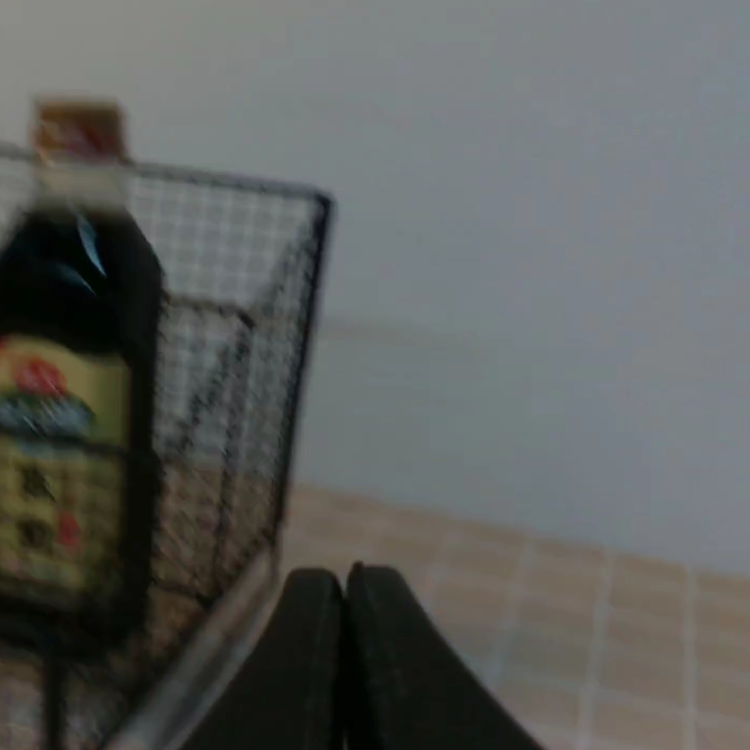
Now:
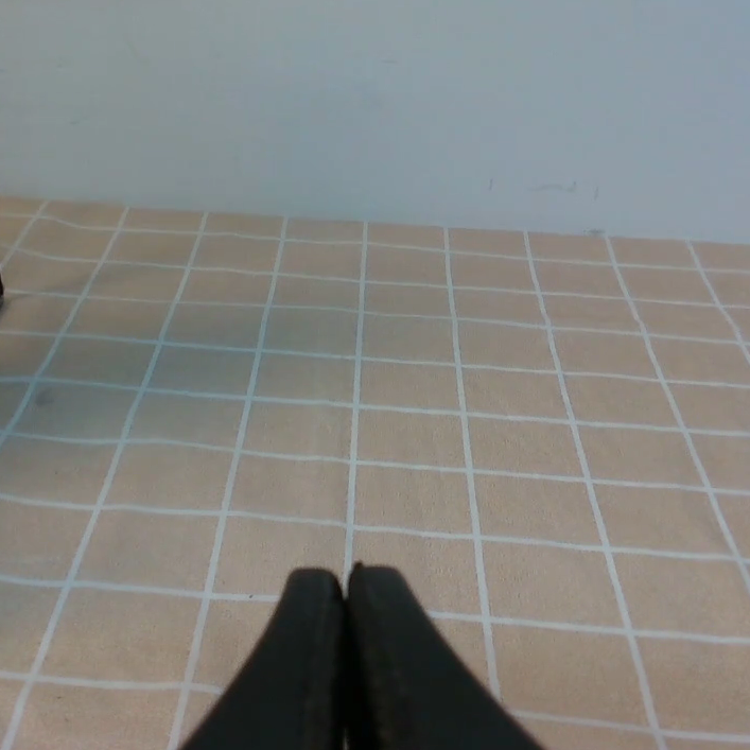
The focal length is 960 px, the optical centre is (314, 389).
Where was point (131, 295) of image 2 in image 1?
hidden
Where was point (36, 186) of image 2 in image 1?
[311, 476]
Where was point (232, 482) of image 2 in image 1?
out of view
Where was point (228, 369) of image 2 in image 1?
hidden
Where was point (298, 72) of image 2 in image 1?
[554, 412]
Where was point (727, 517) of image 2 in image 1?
out of view
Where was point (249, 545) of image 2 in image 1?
out of view
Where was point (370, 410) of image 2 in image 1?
out of view
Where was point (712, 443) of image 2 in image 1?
out of view
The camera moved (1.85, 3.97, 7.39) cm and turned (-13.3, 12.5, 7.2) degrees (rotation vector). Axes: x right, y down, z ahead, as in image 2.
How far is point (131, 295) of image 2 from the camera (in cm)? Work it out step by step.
Same point in image 1: hidden, so can't triangulate
Depth by eye ≈ 50.6 cm
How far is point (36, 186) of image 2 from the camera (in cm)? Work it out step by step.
Same point in image 1: (311, 476)
Lens distortion: small
Without the rotation = (311, 476) rotated by (13.3, -12.5, -7.2) degrees = (94, 264)
Shift in y = 264 - 186 = 78 px
Pixels from centre = 264 - 389 = -125 px
Depth = (focal length * move down - pixels from centre * move ahead) / shift = (960 * 3.97 - (-125) * 7.39) / 78 = (3811.2 - (-923.75)) / 78 = 4734.95 / 78 = 60.7 cm
